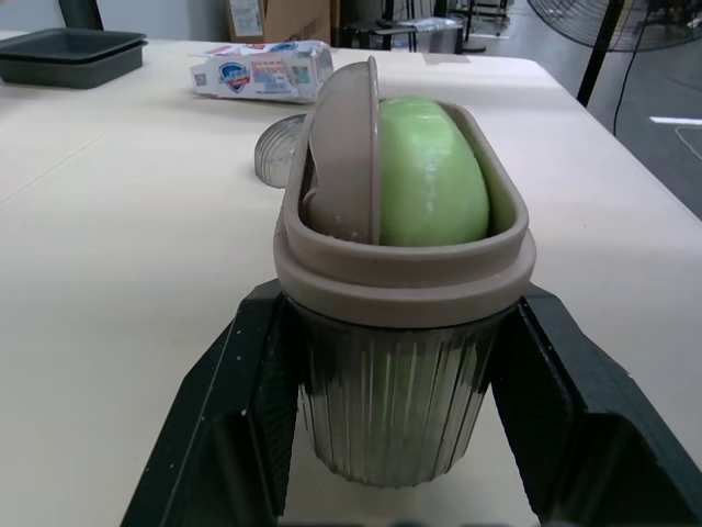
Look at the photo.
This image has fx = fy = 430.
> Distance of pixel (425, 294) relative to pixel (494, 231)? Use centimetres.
That's roughly 2 centimetres.
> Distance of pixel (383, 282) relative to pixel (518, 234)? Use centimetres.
That's roughly 2 centimetres.
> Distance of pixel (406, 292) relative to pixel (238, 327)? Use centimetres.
That's roughly 3 centimetres.
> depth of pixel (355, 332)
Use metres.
Close to 0.07 metres.
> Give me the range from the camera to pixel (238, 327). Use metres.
Close to 0.07 metres.
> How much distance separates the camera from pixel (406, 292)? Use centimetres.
It's about 6 centimetres away.
